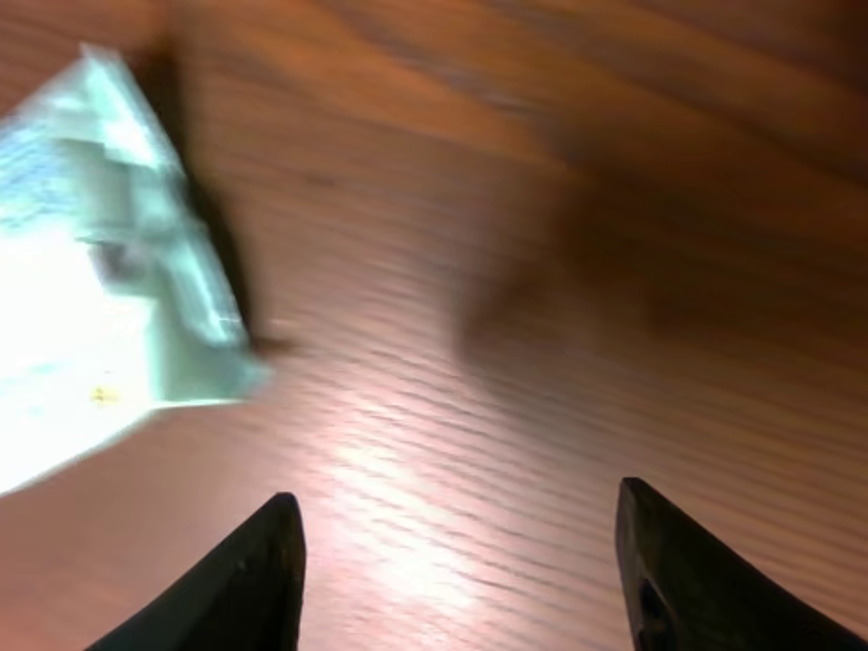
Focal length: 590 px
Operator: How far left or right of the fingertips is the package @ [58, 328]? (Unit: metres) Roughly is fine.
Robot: left by 0.08
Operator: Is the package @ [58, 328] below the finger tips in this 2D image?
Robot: no
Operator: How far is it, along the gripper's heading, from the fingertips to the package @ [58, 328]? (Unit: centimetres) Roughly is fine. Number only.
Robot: 4
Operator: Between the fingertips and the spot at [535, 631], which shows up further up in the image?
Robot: the fingertips
